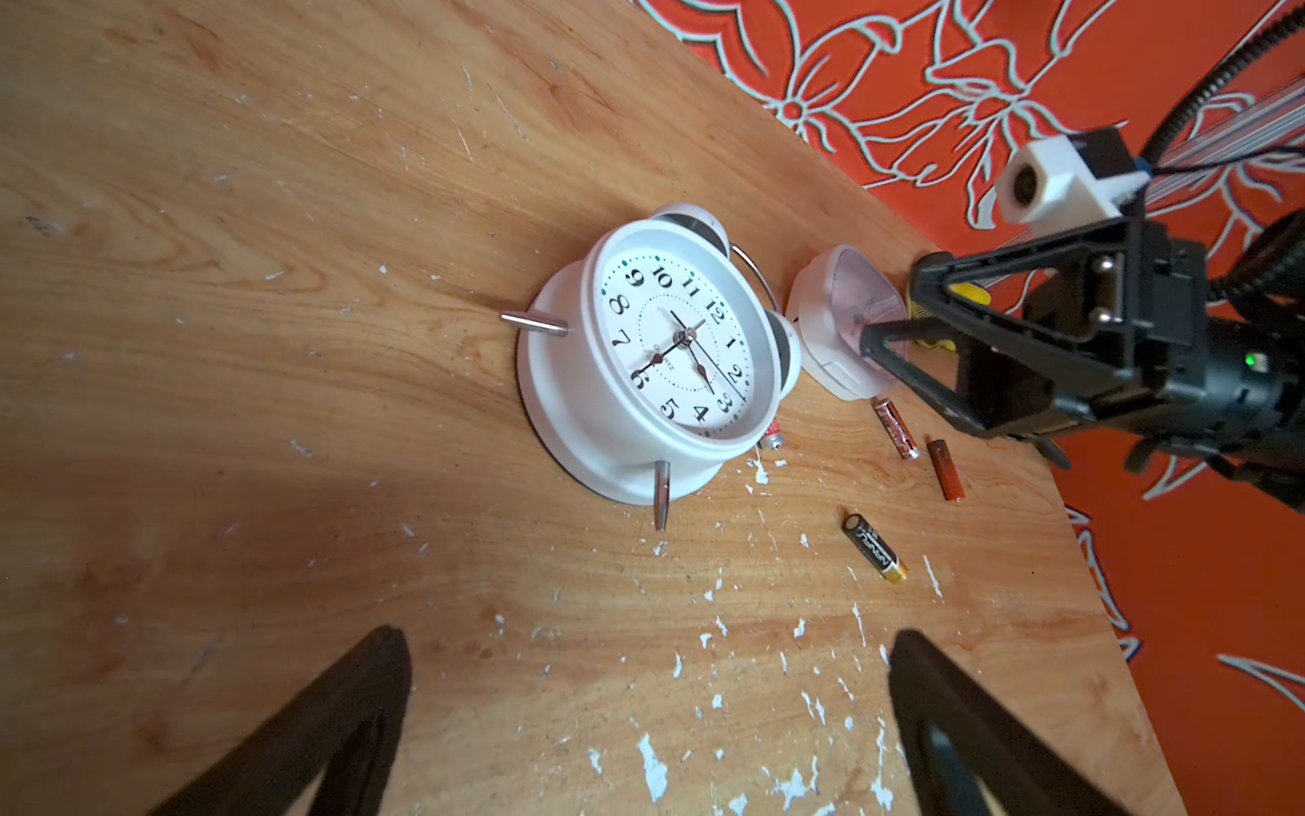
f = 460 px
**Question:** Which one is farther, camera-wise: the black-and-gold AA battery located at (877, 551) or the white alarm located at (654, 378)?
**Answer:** It's the black-and-gold AA battery.

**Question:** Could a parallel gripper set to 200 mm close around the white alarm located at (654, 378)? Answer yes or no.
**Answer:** Yes.

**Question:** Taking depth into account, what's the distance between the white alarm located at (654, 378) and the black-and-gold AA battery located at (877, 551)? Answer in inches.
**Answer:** Estimated: 7.6 in.

